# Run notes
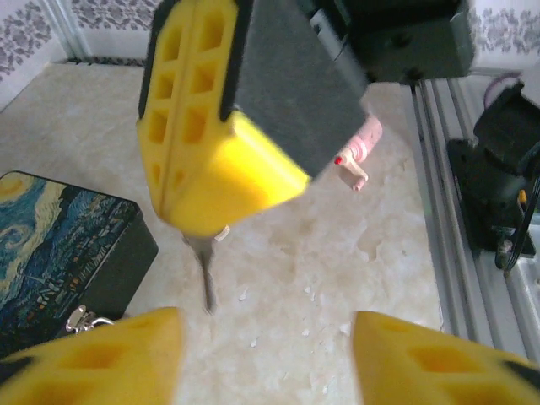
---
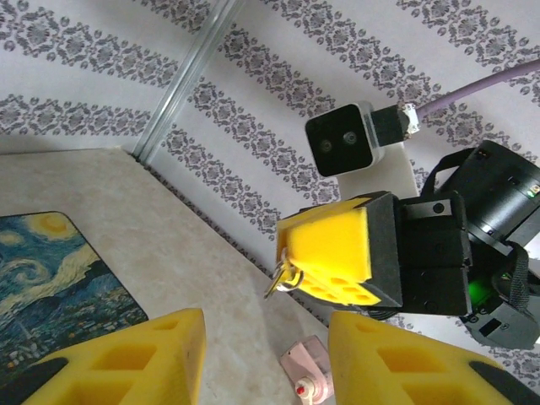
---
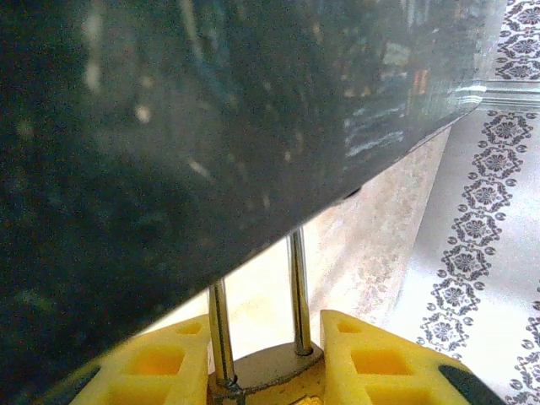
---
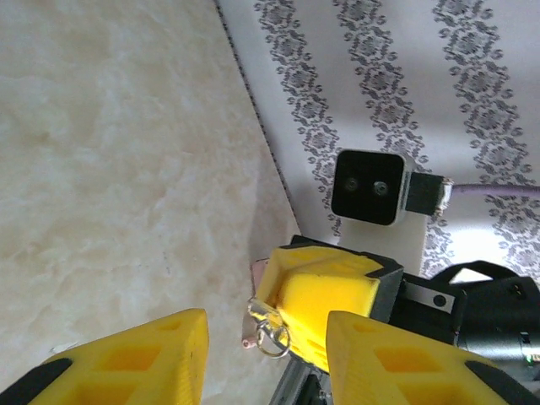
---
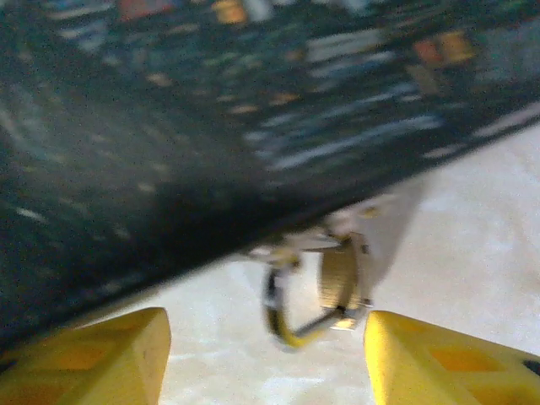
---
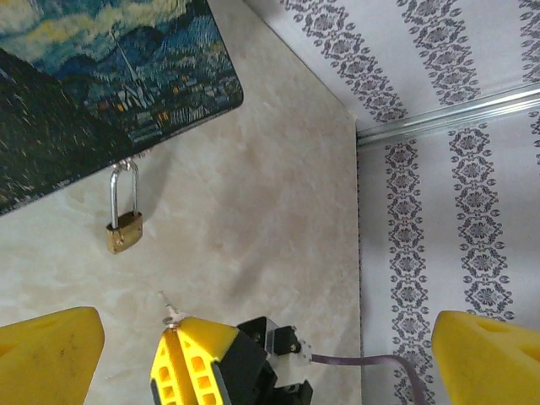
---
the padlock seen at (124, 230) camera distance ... 25.5cm.
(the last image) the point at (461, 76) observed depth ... 59.0cm.
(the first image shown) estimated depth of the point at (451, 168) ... 47.6cm.
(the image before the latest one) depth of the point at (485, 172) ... 14.9cm.
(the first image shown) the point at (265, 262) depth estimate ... 39.5cm.
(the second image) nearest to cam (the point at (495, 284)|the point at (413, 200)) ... The point at (413, 200).
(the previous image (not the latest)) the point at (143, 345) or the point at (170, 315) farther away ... The point at (170, 315).
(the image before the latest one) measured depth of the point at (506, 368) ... 6.2cm.
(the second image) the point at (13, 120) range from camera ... 50.7cm.
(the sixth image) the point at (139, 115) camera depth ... 20.6cm.
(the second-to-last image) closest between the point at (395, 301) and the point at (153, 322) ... The point at (153, 322).
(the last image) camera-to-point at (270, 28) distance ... 51.1cm.
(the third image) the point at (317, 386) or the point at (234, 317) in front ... The point at (317, 386).
